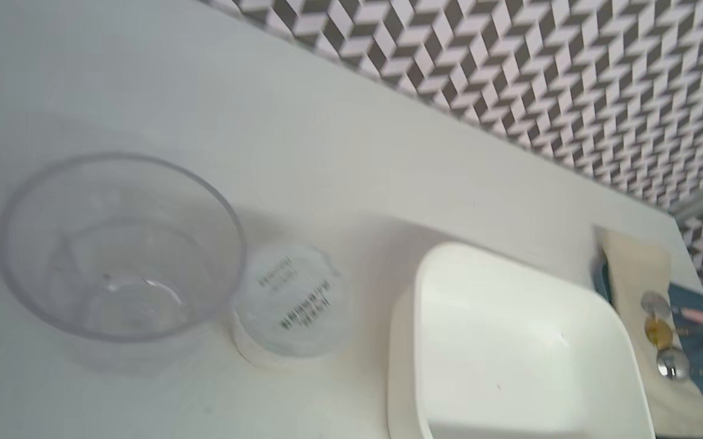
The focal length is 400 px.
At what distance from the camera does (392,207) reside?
41.2 centimetres

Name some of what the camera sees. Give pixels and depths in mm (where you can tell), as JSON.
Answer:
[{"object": "small upturned tub", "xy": [292, 311], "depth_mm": 243}, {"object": "clear cup", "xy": [120, 249]}]

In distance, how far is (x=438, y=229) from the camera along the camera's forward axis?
0.425m

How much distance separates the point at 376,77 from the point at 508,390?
366 mm

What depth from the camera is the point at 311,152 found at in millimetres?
403

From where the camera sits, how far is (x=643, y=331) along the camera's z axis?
472 millimetres

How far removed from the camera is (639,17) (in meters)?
0.448

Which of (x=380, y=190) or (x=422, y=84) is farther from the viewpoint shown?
(x=422, y=84)

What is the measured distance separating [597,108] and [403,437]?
20.88 inches

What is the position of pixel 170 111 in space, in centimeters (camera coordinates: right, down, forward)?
(-14.0, -7.8, 35.8)

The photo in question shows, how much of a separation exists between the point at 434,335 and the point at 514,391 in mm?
96

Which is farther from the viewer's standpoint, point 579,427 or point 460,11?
point 460,11

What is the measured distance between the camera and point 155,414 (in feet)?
0.794

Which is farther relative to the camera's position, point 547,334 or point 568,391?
point 547,334

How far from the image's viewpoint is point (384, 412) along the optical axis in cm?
28.9

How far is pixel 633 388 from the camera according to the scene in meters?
0.326

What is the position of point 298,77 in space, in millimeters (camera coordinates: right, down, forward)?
(-51, -137, 451)

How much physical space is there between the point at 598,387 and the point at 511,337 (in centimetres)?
9.6
